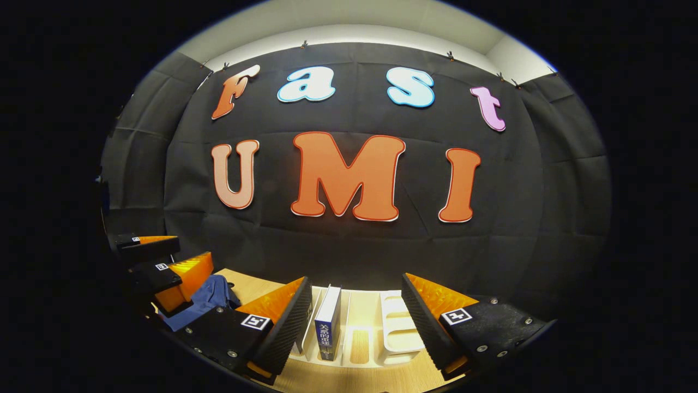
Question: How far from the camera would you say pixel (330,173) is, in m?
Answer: 0.551 m

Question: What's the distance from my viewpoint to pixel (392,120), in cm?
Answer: 52.0 cm

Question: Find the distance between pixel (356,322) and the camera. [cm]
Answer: 41.3 cm

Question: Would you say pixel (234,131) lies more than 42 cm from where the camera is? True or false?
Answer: true

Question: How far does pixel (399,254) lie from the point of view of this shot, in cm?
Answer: 61.2 cm

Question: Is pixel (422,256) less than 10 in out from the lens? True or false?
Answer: false

